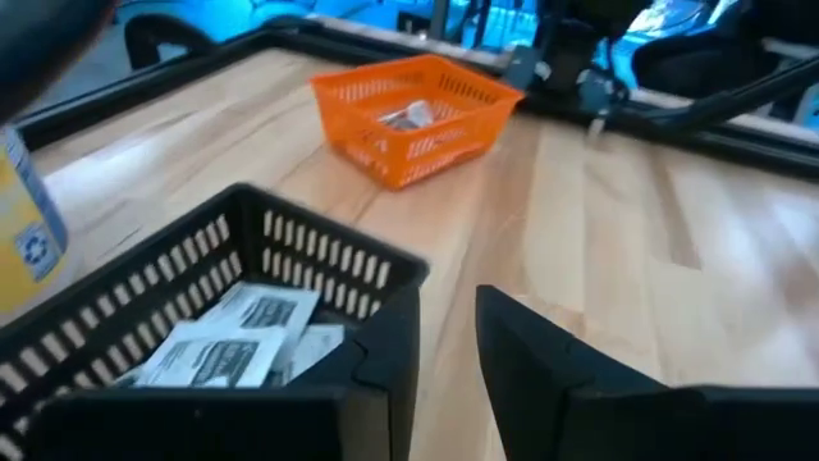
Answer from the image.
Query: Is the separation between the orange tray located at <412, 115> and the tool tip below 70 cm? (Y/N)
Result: Y.
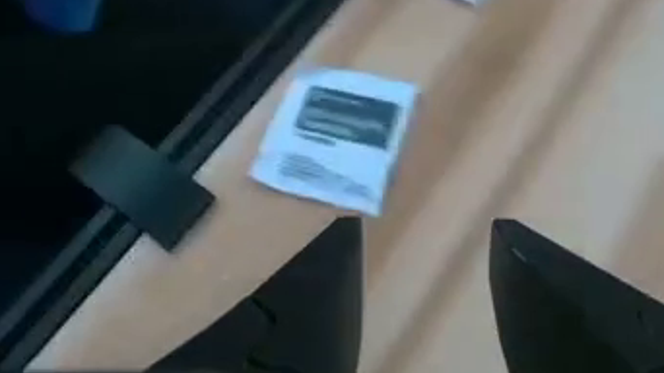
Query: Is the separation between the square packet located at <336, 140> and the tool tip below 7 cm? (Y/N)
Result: N.
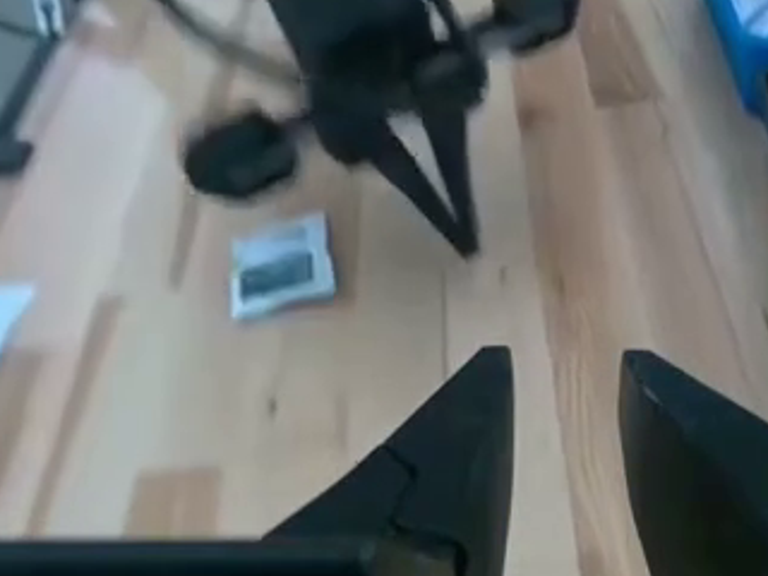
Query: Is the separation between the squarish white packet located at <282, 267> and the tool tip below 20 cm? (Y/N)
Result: N.
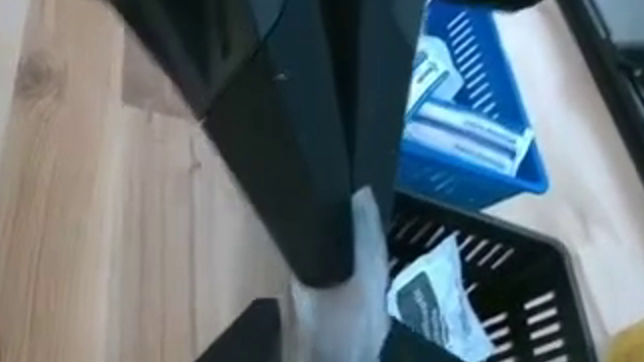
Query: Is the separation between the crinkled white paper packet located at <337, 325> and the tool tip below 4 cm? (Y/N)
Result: Y.
